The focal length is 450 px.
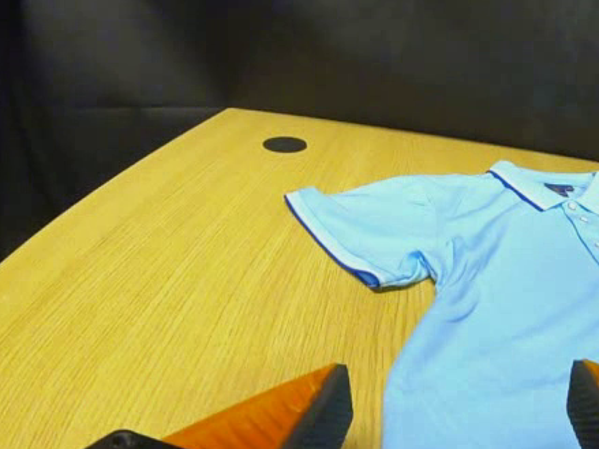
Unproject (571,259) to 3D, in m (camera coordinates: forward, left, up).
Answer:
(0.307, -0.219, -0.037)

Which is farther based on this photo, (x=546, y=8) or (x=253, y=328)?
(x=546, y=8)

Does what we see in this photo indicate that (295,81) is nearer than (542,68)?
No

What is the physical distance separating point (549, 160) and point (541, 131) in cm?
5.0

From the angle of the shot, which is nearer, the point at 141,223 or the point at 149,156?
the point at 141,223

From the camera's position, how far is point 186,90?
644 mm

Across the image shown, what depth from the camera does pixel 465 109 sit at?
55.5 cm

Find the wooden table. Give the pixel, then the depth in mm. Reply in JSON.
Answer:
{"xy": [168, 292], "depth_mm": 291}

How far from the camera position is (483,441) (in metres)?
0.177

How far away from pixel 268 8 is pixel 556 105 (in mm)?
447

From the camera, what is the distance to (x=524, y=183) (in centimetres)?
43.5

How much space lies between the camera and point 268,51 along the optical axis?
23.24 inches

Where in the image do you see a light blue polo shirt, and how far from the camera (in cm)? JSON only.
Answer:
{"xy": [577, 333], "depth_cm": 23.1}

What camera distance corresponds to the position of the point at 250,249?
13.38 inches

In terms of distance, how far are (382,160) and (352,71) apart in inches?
6.76

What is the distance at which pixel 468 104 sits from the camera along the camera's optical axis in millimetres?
549

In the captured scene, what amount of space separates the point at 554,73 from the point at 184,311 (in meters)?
0.557

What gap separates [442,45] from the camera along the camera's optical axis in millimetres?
519

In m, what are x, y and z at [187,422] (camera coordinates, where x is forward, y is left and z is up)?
(0.200, 0.067, -0.111)
